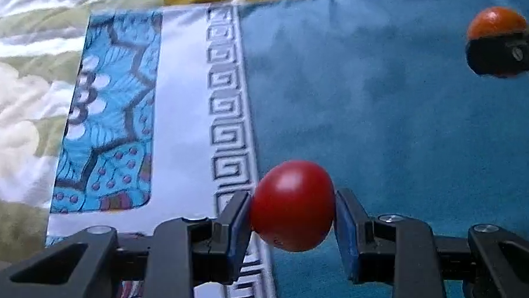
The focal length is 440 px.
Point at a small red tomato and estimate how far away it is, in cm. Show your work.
Pixel: (293, 199)
Opposite edges: (280, 247), (308, 161)
Apparent size = √((308 − 280)² + (247 − 161)²) = 90 px
Real size ≈ 3.0 cm
Depth = focal length × real size / apparent size = 440 × 3.0 / 90 = 14.7 cm
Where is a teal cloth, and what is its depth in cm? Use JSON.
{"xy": [365, 86], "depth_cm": 29.5}
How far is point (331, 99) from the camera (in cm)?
28.8
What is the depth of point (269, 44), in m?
0.326
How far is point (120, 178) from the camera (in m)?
0.247
